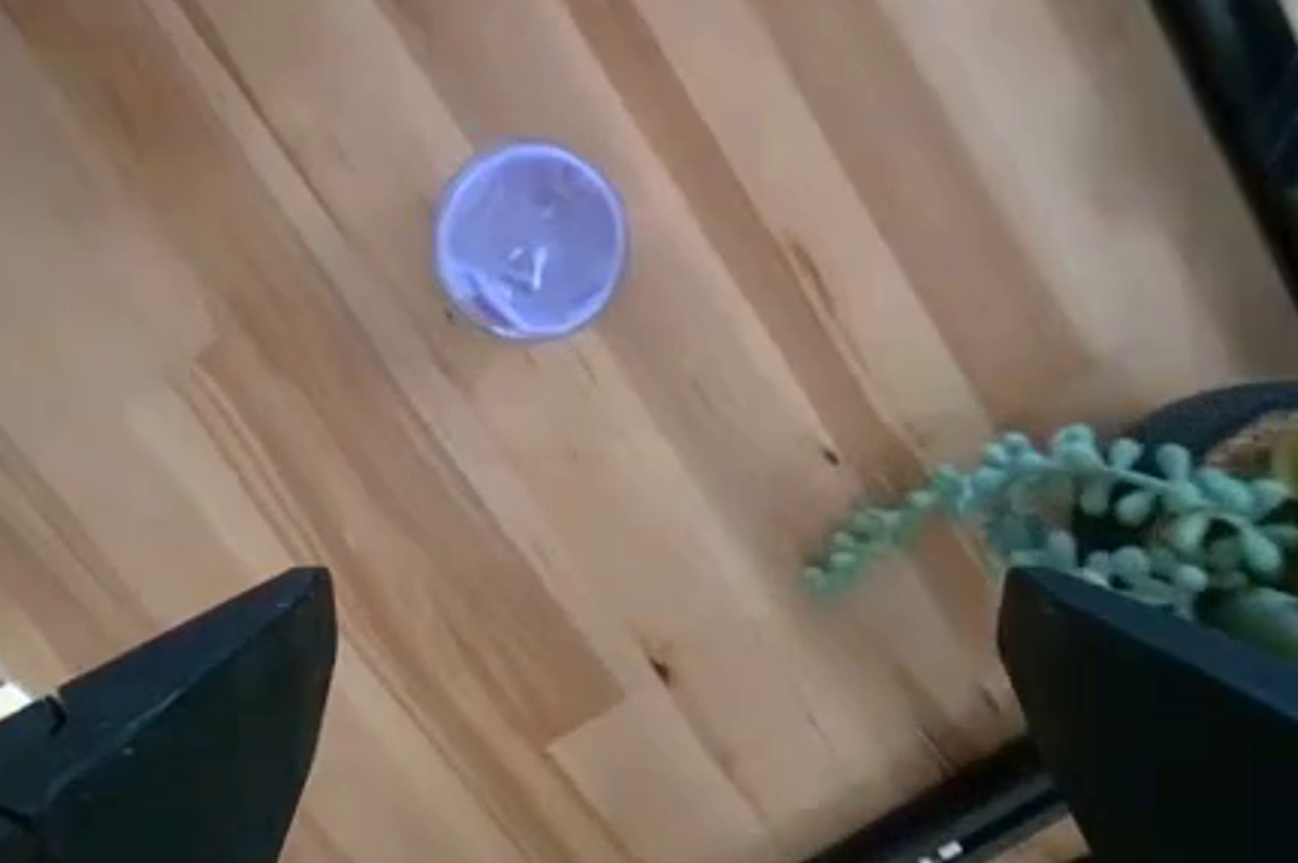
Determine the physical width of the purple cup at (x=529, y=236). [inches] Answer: The purple cup at (x=529, y=236): about 2.0 in.
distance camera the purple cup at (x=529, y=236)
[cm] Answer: It's 25.8 cm away.
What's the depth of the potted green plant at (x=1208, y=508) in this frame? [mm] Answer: The depth is 240 mm.
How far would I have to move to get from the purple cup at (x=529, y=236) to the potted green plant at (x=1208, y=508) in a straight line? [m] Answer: About 0.184 m, straight-line.
